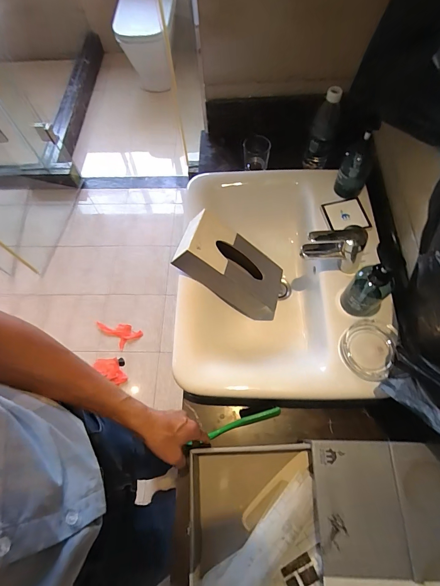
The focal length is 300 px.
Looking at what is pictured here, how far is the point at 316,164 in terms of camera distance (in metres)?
0.858

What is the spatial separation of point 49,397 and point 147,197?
1.562 m

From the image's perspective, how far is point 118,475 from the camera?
43.3 centimetres

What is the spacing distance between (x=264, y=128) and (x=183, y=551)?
112.3 cm

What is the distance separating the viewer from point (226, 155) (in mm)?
928

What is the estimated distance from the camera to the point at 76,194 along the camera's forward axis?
1863 mm

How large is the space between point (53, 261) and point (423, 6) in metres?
1.712

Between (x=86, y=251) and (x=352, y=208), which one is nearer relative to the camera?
(x=352, y=208)

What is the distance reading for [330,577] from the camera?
1.379ft

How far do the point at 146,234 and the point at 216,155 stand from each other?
2.856 ft

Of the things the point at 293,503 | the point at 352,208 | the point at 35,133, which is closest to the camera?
the point at 293,503

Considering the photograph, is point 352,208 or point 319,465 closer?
point 319,465

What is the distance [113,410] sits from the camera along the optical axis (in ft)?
1.401

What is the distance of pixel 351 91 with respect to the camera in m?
0.681

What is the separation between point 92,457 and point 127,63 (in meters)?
2.680

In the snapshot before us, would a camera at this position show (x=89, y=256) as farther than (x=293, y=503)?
Yes

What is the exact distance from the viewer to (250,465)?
21.22 inches

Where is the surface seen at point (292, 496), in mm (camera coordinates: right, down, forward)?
(116, 327, 489)

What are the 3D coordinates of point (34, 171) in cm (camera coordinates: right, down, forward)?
(-110.2, -72.3, 181.2)

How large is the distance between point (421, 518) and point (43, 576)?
0.492 meters

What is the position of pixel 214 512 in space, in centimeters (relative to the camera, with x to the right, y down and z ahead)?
(-1.0, 37.5, 51.8)

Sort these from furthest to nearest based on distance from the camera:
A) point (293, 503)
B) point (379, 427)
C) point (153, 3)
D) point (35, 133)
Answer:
point (153, 3) → point (35, 133) → point (379, 427) → point (293, 503)

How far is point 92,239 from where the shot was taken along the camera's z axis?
1.666 meters
